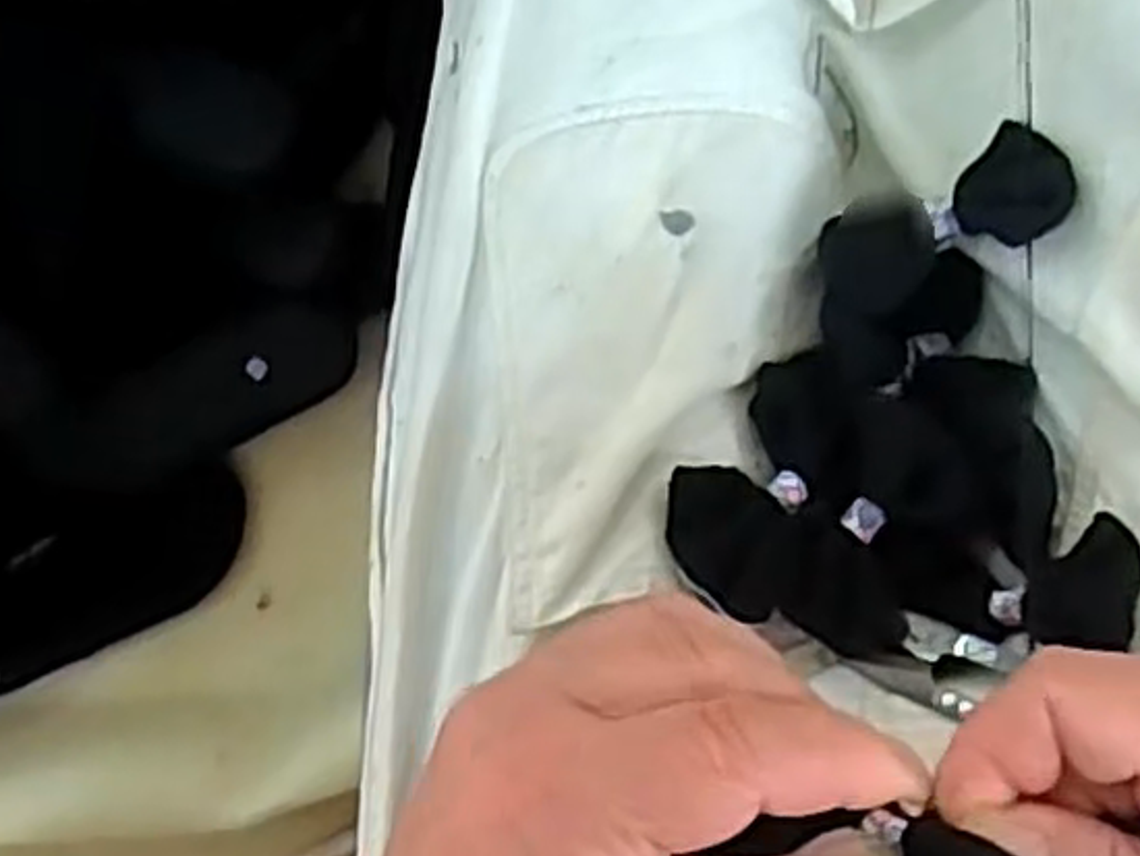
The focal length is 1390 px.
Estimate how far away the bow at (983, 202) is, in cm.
40.1
